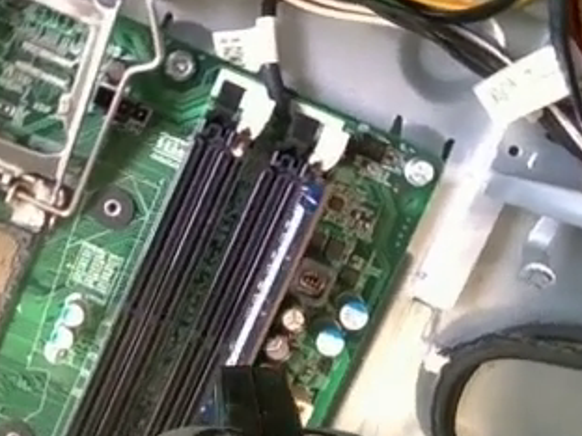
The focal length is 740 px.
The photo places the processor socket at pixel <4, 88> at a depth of eight inches.
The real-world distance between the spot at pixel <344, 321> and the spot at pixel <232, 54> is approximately three inches.
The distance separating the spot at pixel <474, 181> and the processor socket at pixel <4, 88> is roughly five inches.
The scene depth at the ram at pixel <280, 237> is eight inches.
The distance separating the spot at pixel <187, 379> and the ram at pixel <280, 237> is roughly two inches.
